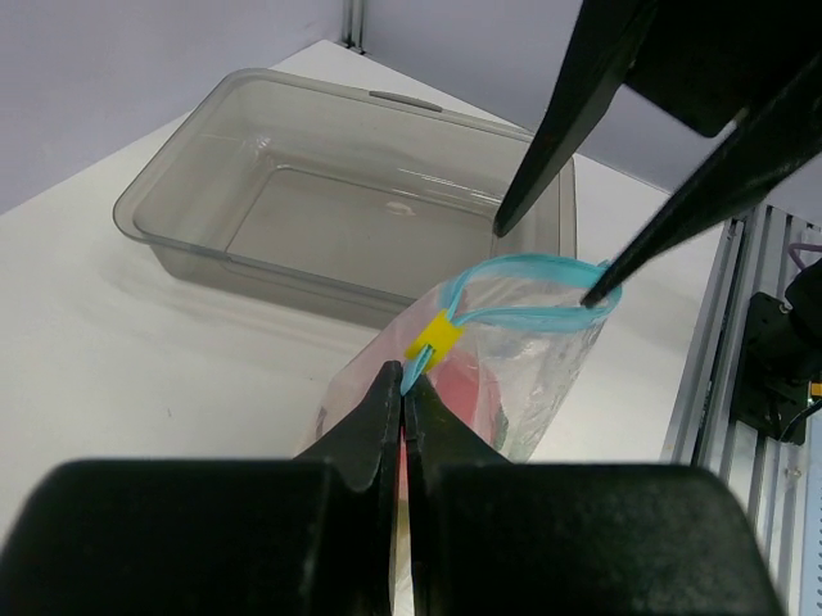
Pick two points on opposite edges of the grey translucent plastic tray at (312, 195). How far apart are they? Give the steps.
Physical span ≈ 41.8 cm
Opposite edges: (156, 156), (573, 255)
Span in the image = sqrt((573 - 156)^2 + (255 - 156)^2) = 429 px
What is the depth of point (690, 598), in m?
0.028
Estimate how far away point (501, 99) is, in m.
0.849
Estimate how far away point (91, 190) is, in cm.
56.2
